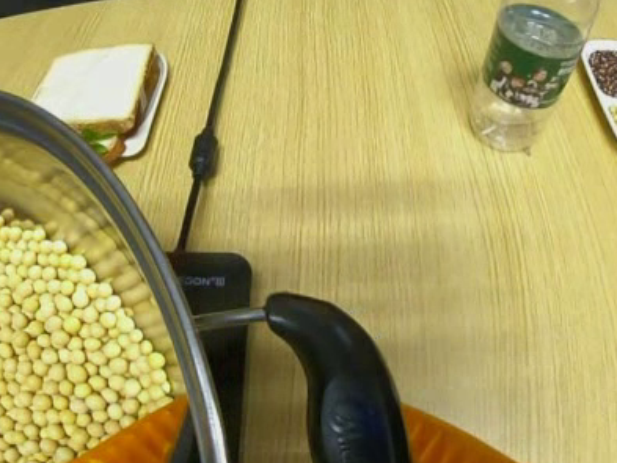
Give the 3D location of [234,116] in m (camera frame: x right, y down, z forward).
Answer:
(-0.054, -0.096, 0.360)

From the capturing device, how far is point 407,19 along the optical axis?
411 mm

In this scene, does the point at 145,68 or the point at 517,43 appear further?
the point at 145,68

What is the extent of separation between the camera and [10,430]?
158 mm

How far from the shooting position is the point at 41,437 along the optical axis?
0.158 metres

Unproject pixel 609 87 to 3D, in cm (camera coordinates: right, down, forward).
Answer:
(27.4, -13.9, 37.6)

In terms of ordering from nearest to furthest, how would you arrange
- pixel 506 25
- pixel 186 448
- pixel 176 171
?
1. pixel 186 448
2. pixel 506 25
3. pixel 176 171

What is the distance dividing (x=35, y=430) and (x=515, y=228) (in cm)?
29.4

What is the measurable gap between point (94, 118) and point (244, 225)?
0.134 m

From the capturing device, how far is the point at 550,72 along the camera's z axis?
252 mm

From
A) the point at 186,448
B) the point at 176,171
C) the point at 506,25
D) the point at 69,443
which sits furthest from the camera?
the point at 176,171

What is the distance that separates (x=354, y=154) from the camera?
339mm

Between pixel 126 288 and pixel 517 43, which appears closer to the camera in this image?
pixel 126 288

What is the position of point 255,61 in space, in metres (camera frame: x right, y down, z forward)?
(-0.043, -0.158, 0.390)

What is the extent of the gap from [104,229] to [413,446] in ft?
0.410

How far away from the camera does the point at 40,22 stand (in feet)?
1.474

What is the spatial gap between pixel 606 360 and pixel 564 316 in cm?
4.5

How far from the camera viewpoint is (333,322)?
0.123 m

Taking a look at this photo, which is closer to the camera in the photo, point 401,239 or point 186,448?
point 186,448

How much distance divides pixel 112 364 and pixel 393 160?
23.8cm

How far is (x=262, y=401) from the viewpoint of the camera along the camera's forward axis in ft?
0.867

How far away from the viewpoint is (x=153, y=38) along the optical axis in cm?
41.7

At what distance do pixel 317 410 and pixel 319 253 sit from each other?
0.191 m
